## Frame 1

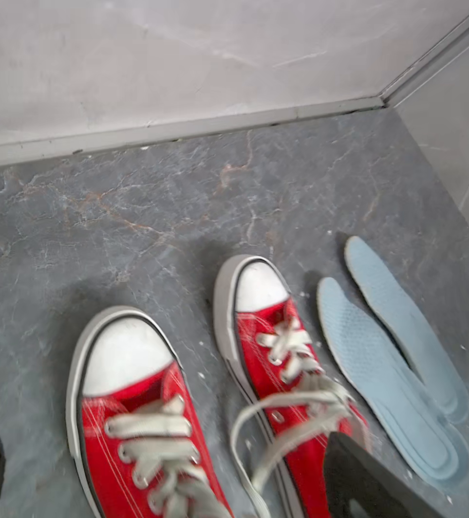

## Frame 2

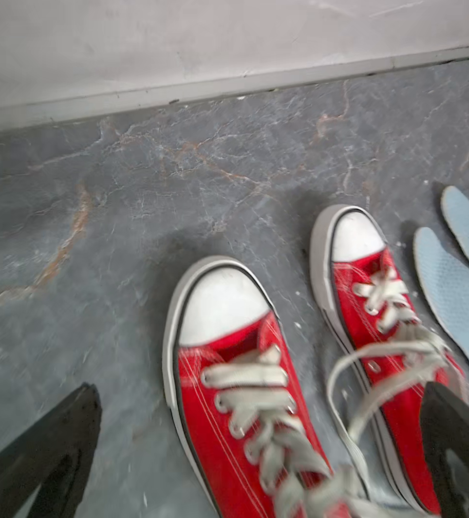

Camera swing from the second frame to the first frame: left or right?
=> right
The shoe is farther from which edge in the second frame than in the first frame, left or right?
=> left
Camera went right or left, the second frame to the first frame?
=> right
